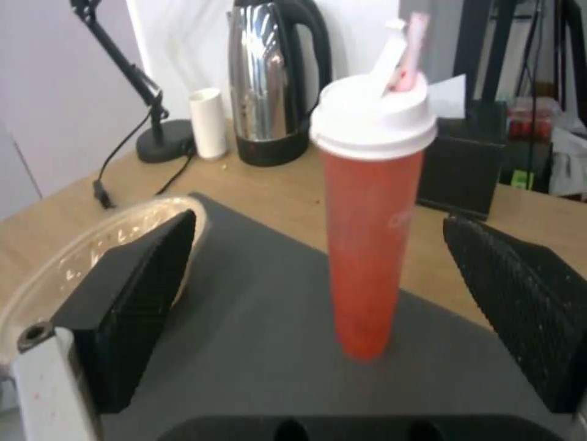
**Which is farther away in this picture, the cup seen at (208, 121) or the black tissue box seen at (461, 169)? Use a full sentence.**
Of the two, the cup seen at (208, 121) and the black tissue box seen at (461, 169), the farther is the cup.

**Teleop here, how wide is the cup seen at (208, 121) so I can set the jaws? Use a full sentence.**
The breadth of the cup seen at (208, 121) is about 6.7 cm.

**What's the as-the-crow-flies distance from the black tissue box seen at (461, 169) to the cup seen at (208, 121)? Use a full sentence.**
The 3D distance between the black tissue box seen at (461, 169) and the cup seen at (208, 121) comes to 45.7 cm.

